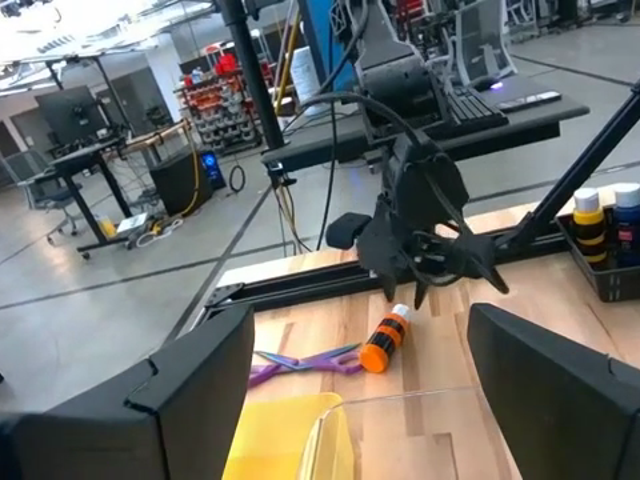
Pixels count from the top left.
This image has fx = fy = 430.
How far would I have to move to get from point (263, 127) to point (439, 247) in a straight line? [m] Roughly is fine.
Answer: 0.8
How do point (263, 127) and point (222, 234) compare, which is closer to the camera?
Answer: point (263, 127)
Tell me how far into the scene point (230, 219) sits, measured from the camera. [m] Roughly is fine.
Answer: 4.1
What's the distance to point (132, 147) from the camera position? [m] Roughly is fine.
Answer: 4.7
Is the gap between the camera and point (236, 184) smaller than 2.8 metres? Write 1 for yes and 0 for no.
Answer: 0
